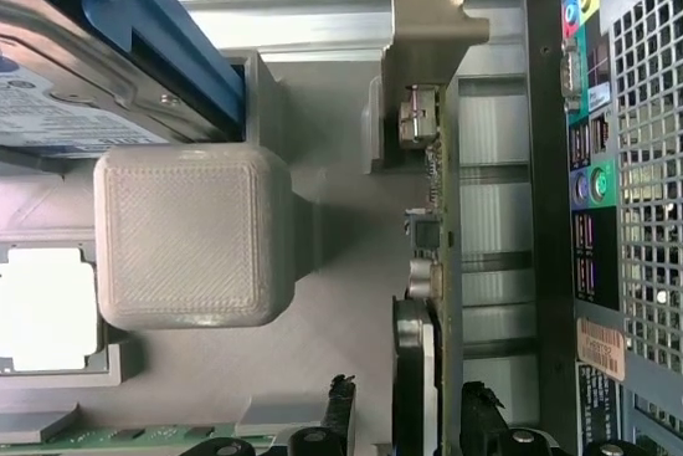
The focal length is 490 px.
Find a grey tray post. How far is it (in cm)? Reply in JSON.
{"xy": [193, 237], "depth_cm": 7.3}
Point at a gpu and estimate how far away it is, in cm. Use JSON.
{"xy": [415, 357], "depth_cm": 14.2}
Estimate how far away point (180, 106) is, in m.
0.132
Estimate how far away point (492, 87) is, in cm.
21.9
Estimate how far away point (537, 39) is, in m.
0.204
